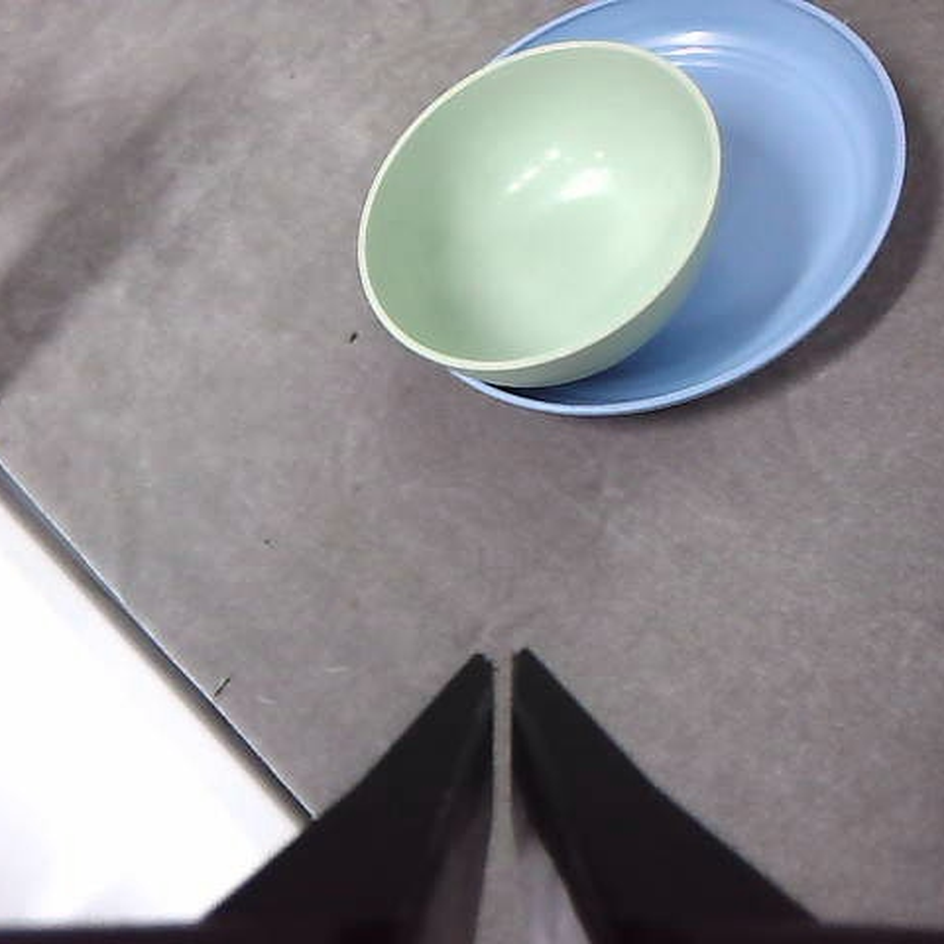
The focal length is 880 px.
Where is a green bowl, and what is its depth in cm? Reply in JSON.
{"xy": [543, 207], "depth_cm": 37.4}
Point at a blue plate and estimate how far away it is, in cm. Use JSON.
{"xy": [795, 195], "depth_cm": 33.3}
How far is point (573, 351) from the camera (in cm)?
29.1
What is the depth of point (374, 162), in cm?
43.9
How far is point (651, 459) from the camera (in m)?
0.326
